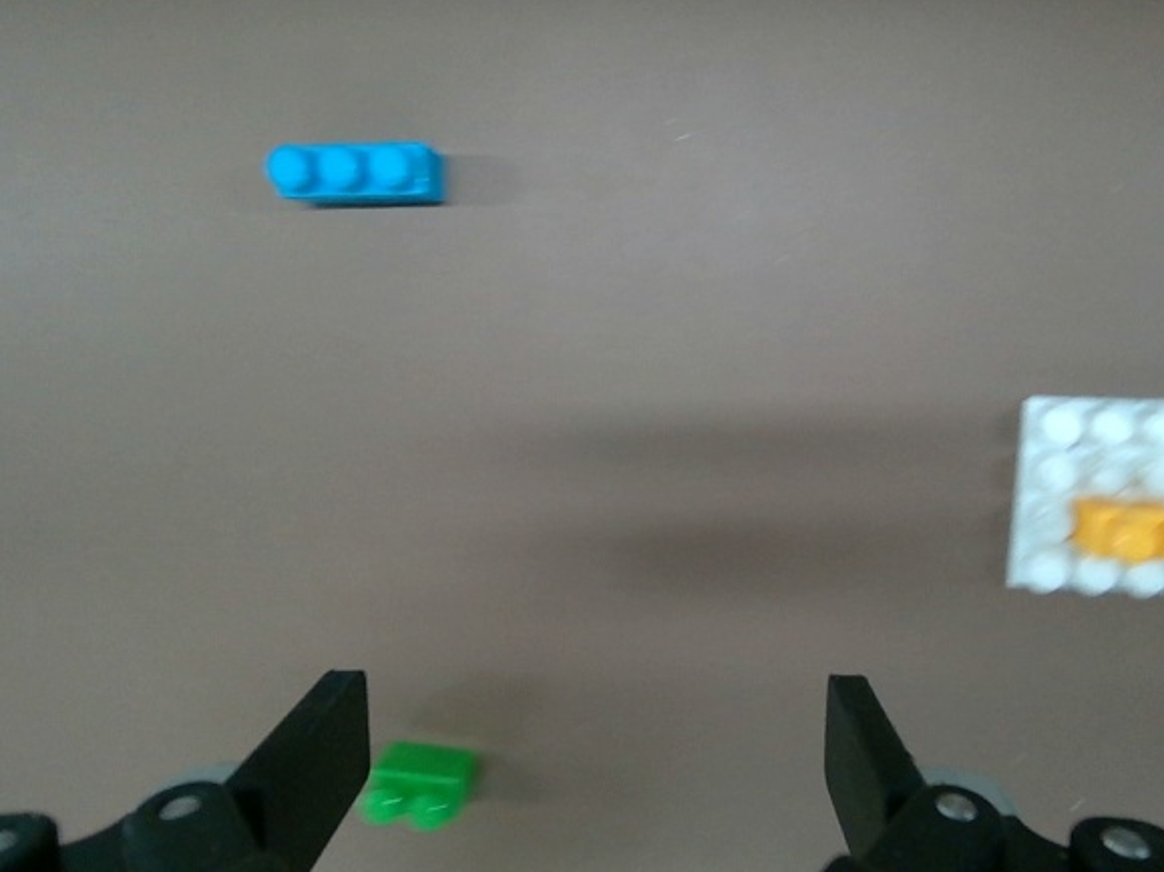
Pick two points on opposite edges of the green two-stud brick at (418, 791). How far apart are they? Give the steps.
Real span ≈ 5.6 cm
Endpoints: (415, 826), (423, 744)
Span in pixels = sqrt((423 - 415)^2 + (826 - 744)^2) = 82 px
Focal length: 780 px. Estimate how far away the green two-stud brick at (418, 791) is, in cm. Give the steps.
Distance = focal length * real span / span in pixels = 780 * 5.6 / 82 = 53.3 cm
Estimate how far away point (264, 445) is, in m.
0.552
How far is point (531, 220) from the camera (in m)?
0.517
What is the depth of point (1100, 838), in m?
0.097
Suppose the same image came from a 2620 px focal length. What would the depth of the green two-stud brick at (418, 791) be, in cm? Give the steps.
Distance = focal length * real span / span in pixels = 2620 * 5.6 / 82 = 178.9 cm
